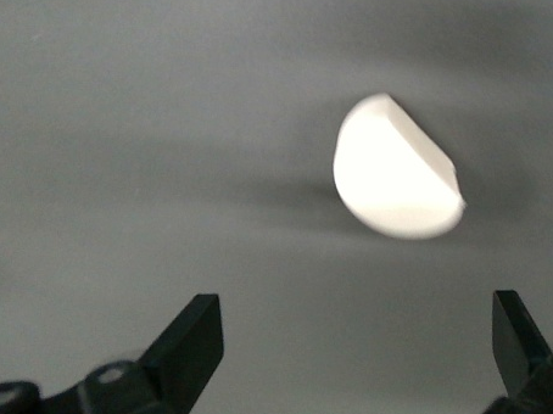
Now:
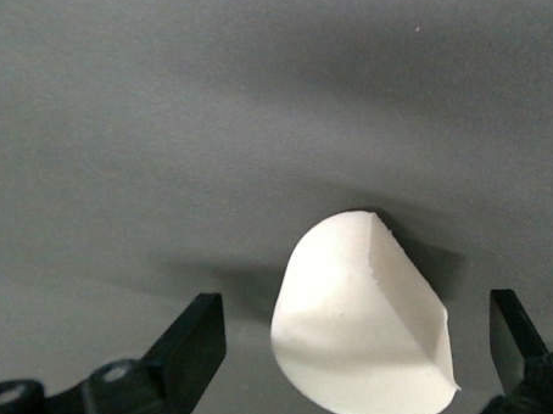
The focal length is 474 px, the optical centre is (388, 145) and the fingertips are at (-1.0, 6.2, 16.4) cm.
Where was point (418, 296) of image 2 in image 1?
[430, 149]
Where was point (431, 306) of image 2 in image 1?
[441, 157]
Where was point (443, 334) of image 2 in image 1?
[451, 176]
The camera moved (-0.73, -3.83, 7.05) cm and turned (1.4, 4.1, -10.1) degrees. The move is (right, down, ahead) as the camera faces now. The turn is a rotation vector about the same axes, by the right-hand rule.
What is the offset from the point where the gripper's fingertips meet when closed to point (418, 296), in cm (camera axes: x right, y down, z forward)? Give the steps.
Match in image 1: (430, 149)
Lens distortion: small
Without the rotation = (430, 149) rotated by (-1.4, -4.1, 10.1) degrees = (394, 165)
Parallax in y = 165 - 296 = -131 px
Pixels from centre = 165 - 145 = 20 px
Depth = (focal length * move down - pixels from centre * move ahead) / parallax = (474 * (-3.83) - 20 * 7.05) / (-131) = (-1815.42 - 141) / (-131) = -1956.42 / (-131) = 14.9 cm
Right of the camera = (x - centre x) * depth / focal length = (418 - 388) * 14.9 / 474 = 0.9 cm
Down from the camera = (y - centre y) * depth / focal length = (296 - 145) * 14.9 / 474 = 4.7 cm
Offset = (right, down, depth) - fingertips = (0.9, 4.7, 14.9) - (-1.0, 6.2, 16.4) = (1.9, -1.5, -1.5) cm
Is that point where the fingertips would close? maybe
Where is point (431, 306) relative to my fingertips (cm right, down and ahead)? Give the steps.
Match in image 1: (441, 157)
Lens distortion: small
Without the rotation = (441, 157) rotated by (-1.4, -4.1, 10.1) degrees = (403, 175)
Parallax in y = 175 - 306 = -131 px
Pixels from centre = 175 - 145 = 30 px
Depth = (focal length * move down - pixels from centre * move ahead) / parallax = (474 * (-3.83) - 30 * 7.05) / (-131) = (-1815.42 - 211.5) / (-131) = -2026.92 / (-131) = 15.5 cm
Right of the camera = (x - centre x) * depth / focal length = (431 - 388) * 15.5 / 474 = 1.4 cm
Down from the camera = (y - centre y) * depth / focal length = (306 - 145) * 15.5 / 474 = 5.3 cm
Offset = (right, down, depth) - fingertips = (1.4, 5.3, 15.5) - (-1.0, 6.2, 16.4) = (2.4, -0.9, -0.9) cm
Is that point where the fingertips would close? maybe
